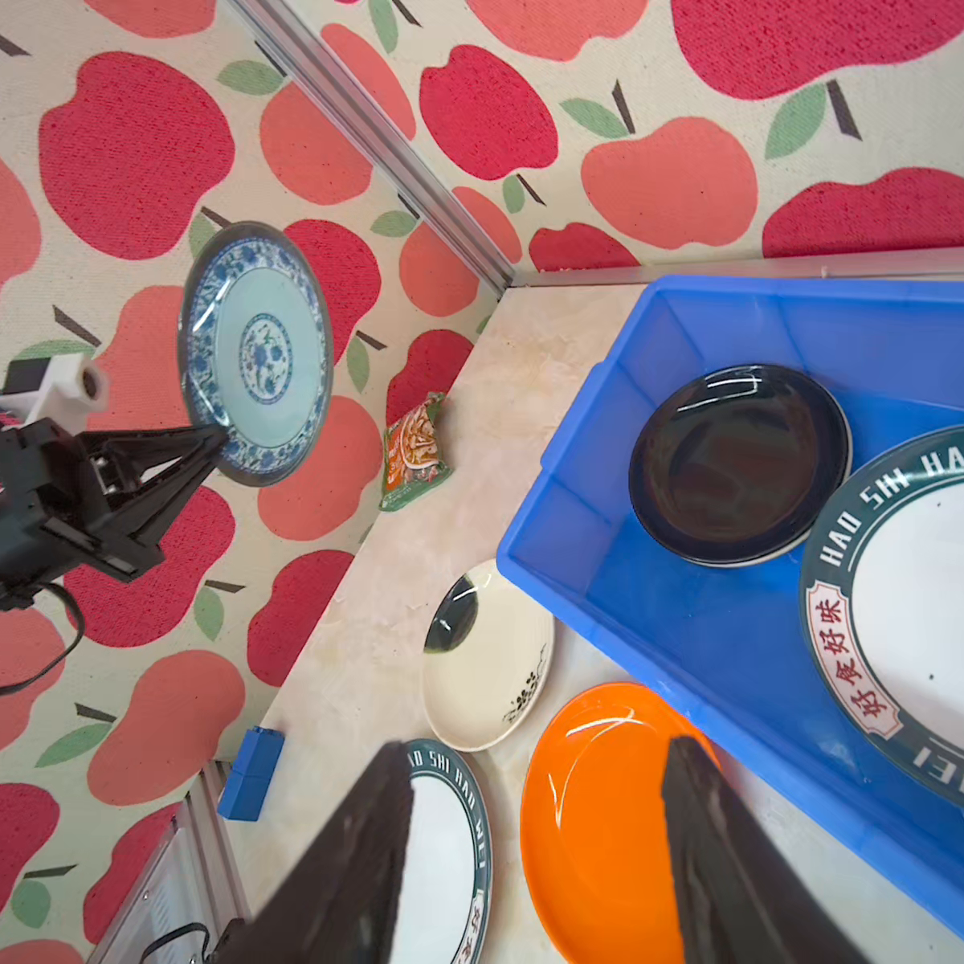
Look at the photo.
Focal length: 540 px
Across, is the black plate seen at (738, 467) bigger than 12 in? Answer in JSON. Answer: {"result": false}
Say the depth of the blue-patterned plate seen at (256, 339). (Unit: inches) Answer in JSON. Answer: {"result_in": 14.1}
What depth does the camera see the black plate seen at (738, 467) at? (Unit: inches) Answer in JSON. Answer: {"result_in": 15.1}
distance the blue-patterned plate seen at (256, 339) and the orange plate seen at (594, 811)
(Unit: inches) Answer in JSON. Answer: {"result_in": 14.5}
